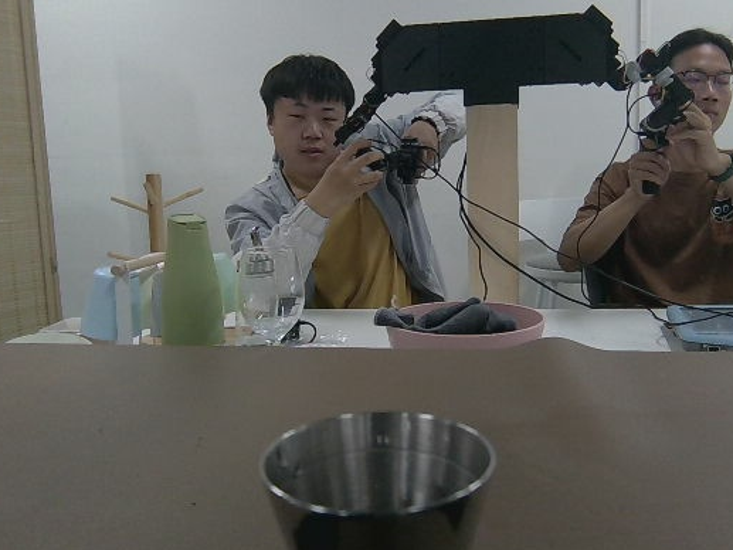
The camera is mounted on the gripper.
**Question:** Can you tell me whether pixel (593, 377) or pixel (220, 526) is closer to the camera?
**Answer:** pixel (220, 526)

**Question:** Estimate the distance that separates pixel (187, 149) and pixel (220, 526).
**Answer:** approximately 2.498 m

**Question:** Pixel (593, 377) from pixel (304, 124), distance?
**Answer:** approximately 0.915 m

